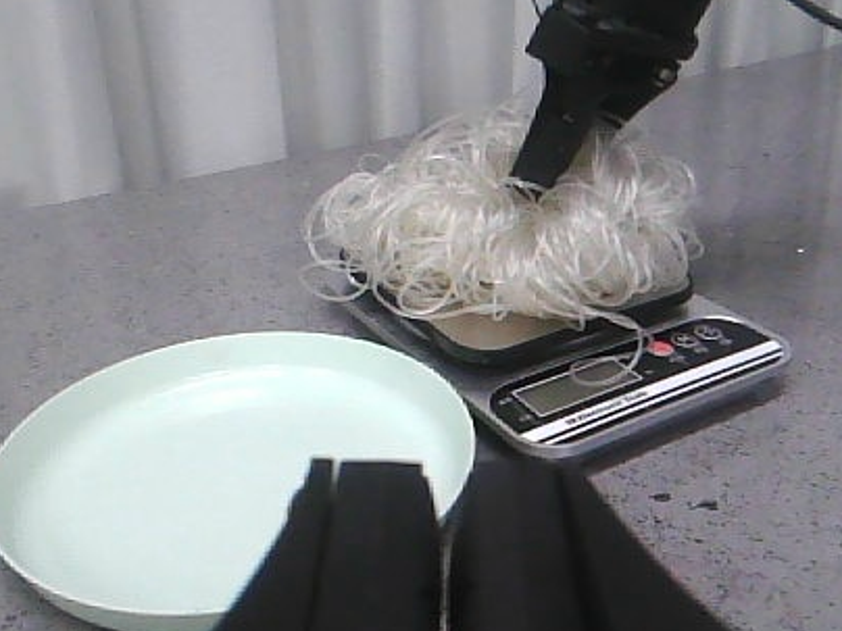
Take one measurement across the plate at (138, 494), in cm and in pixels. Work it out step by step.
Physical size ≈ 17.6 cm
Opposite edges: (18, 571), (424, 364)
Size in the image = √((424 − 18)² + (571 − 364)²) = 456 px
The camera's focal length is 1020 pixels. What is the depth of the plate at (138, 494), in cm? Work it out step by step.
Distance from the camera = focal length × physical size ÷ size in the image = 1020 × 17.6 ÷ 456 = 39.4 cm
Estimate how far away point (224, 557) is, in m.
0.361
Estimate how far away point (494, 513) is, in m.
0.106
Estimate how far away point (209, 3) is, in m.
0.725
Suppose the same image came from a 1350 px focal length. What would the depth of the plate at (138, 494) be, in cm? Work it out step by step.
Distance from the camera = focal length × physical size ÷ size in the image = 1350 × 17.6 ÷ 456 = 52.1 cm
